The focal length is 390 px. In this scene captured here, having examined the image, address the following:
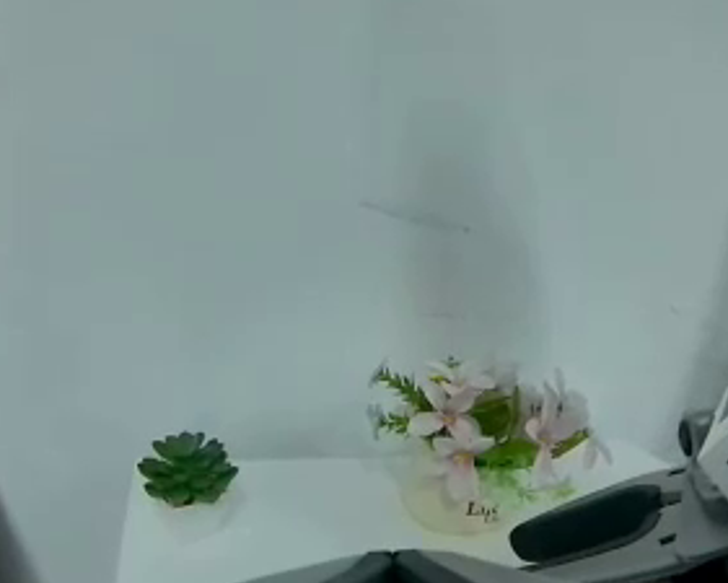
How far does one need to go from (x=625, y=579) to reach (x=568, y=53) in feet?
2.288

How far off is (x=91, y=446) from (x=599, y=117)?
2.883 ft

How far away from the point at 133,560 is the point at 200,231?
0.313 m

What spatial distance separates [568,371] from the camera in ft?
2.167

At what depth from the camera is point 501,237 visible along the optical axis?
55.0 cm

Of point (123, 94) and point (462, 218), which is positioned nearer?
point (123, 94)

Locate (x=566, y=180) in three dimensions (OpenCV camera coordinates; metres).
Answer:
(0.316, -0.186, 0.581)

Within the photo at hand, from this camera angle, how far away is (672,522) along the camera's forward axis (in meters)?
0.113

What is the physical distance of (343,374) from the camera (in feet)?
1.601

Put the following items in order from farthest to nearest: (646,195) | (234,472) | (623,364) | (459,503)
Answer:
(623,364), (646,195), (459,503), (234,472)

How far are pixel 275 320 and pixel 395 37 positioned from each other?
1.200 ft

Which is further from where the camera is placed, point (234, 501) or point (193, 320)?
point (193, 320)

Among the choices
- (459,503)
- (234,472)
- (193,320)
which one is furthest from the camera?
(193,320)

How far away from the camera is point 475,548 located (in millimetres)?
320

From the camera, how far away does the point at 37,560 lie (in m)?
0.355

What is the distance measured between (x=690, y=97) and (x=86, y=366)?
119.7 cm

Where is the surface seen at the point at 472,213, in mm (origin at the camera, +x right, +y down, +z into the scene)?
(146, -108, 525)

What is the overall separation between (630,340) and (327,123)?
28.86 inches

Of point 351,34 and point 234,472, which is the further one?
point 351,34

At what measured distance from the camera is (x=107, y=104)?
346 millimetres

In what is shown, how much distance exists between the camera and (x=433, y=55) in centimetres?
46.6

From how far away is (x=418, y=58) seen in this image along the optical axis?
1.508 feet

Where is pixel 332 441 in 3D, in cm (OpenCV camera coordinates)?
(-4.3, 20.0, 49.7)
